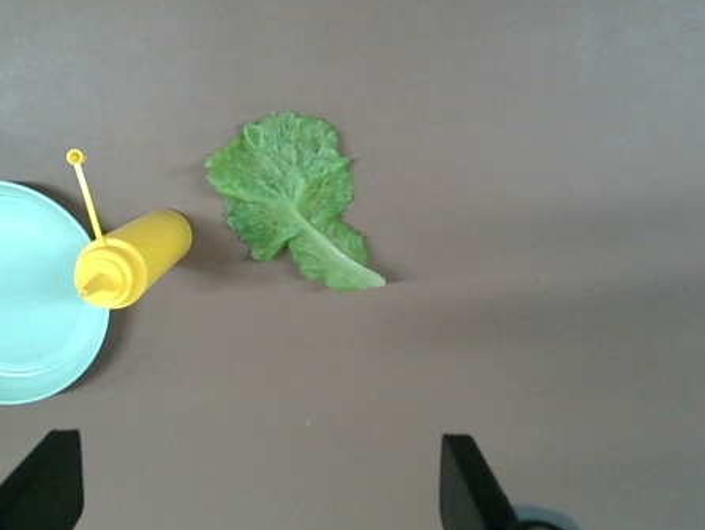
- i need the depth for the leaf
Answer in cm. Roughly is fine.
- 50 cm.
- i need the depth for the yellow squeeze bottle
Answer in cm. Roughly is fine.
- 39 cm.
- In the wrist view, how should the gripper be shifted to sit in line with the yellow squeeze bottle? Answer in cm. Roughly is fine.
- 10 cm left, 1 cm up.
